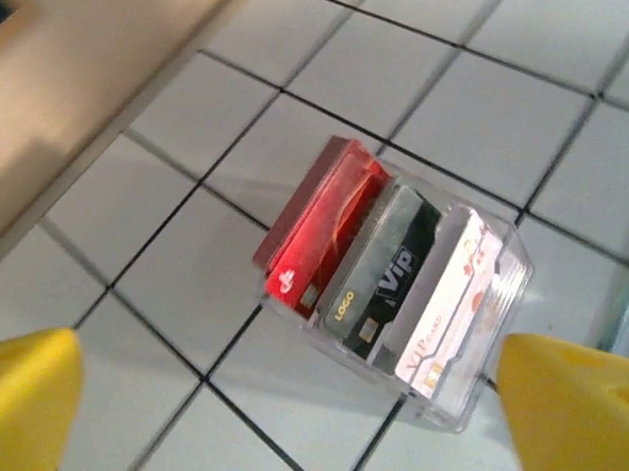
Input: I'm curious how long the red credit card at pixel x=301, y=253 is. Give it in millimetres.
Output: 93 mm
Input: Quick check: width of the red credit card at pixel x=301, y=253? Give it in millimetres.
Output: 40 mm
